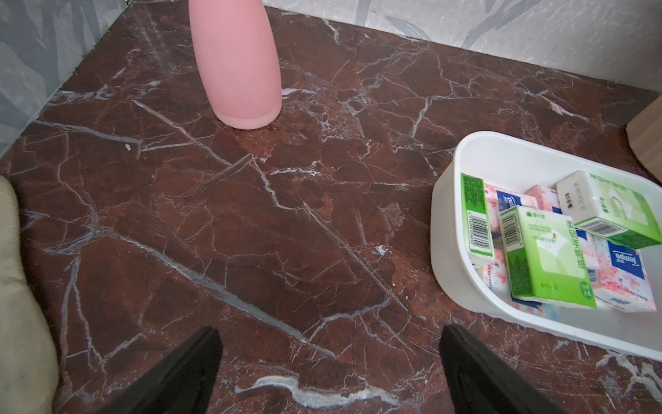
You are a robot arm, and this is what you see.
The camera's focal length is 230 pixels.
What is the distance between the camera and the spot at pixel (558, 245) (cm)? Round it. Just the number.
19

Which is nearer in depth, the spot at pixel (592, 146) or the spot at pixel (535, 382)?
spot at pixel (535, 382)

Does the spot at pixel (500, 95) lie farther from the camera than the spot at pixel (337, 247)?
yes

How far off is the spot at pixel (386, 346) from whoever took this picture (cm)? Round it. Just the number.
20

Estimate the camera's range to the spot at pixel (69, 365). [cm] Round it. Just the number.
17

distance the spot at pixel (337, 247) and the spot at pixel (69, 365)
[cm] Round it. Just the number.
21

